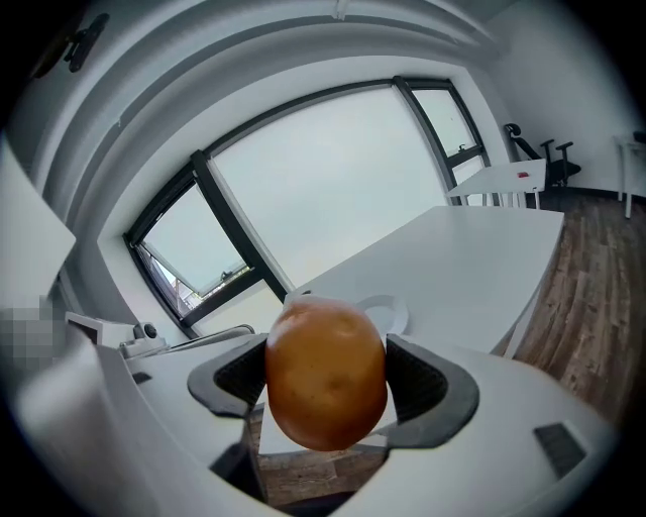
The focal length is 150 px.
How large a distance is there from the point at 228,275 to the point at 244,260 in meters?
0.295

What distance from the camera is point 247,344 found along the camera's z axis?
0.081 metres

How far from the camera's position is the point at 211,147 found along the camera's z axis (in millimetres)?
701

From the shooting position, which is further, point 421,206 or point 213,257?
point 421,206

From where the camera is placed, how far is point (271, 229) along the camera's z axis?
0.940 metres

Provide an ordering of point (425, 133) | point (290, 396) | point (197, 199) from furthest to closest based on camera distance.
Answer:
1. point (425, 133)
2. point (197, 199)
3. point (290, 396)

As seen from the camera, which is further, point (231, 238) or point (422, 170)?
point (422, 170)

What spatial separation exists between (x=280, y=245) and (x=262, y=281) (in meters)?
0.272

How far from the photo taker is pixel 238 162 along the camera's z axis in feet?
2.647

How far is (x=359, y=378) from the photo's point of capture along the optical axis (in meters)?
0.070

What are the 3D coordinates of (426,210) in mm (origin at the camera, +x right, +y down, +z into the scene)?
(861, -398, 1124)

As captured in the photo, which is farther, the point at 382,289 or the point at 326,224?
the point at 326,224

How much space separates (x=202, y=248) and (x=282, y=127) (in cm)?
100.6

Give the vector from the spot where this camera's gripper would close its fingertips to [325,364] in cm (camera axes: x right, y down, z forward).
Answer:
(0.7, 0.3, -3.6)

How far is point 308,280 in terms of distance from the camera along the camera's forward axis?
41.73 inches

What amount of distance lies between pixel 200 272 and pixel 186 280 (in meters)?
0.173

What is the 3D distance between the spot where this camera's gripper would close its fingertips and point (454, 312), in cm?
26.2

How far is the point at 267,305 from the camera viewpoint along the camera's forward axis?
104.2 cm

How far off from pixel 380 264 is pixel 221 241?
1023 mm

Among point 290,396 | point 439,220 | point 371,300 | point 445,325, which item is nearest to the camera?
point 290,396

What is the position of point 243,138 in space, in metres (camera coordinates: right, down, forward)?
(-0.525, -0.771, 0.775)

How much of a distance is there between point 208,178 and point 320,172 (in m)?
0.698

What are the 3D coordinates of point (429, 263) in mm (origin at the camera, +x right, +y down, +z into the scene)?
(283, 15, 366)

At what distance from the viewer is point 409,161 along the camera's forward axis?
1.003m

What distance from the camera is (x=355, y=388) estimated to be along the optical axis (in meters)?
0.067

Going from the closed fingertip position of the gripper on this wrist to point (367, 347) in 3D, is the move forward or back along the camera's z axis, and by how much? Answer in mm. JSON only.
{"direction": "back", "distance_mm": 26}

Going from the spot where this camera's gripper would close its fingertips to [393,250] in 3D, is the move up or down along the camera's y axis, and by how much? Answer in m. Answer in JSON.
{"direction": "up", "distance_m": 0.077}
